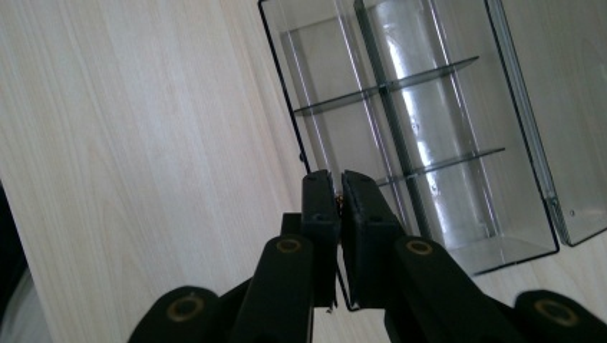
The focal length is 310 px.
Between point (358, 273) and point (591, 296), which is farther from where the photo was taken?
point (591, 296)

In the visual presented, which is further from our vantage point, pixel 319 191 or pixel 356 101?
pixel 356 101

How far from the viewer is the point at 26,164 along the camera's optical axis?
0.222 meters

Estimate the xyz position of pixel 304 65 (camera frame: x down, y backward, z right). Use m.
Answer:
(-0.074, -0.217, 0.001)

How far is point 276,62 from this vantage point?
214 millimetres

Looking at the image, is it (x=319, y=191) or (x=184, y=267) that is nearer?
(x=319, y=191)

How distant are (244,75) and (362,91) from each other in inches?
3.25

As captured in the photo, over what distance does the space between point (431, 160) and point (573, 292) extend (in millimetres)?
139

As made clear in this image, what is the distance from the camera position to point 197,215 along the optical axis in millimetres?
221

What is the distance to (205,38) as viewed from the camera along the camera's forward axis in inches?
8.63

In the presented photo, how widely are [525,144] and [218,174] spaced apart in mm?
195

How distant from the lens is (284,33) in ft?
0.713

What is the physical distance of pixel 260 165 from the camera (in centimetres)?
22.0

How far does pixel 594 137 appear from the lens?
8.50 inches

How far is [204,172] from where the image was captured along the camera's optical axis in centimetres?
22.1

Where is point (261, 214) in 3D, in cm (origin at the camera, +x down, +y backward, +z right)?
(3.0, -22.1, -2.9)

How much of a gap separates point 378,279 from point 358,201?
0.067ft

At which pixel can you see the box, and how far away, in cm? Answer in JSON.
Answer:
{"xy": [431, 129], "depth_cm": 21.7}
